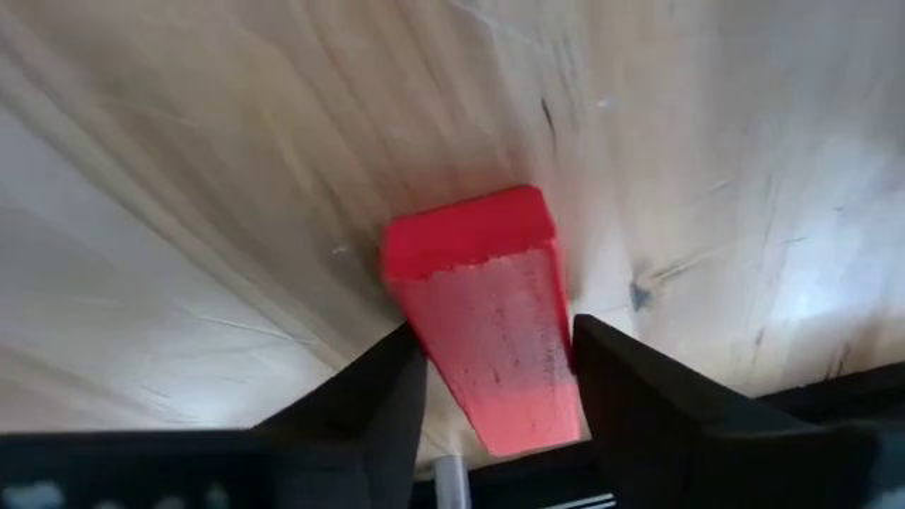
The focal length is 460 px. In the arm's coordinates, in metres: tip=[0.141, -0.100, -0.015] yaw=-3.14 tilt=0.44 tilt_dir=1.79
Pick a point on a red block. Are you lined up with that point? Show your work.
Red block: pixel (481, 283)
Spot straight below the gripper: (505, 332)
Offset right in the image: about -0.008 m
Offset up in the image: about 0.030 m
Image right, in the arm's axes = (cos(yaw), sin(yaw)) = (cos(-3.14), sin(-3.14)) = (-1.000, -0.002)
Image up, in the arm's axes = (-sin(yaw), cos(yaw)) = (0.002, -1.000)
Move = offset right * image right + offset up * image up = -0.008 * (-1.000, -0.002) + 0.030 * (0.002, -1.000) = (0.008, -0.030) m
New position = tip + move = (0.141, -0.100) + (0.008, -0.030) = (0.149, -0.130) m
Distance to move = sqrt(0.008^2 + (-0.030)^2) = 0.031 m
Lined up (within 0.02 m)? 0.031 >= 0.02, so no
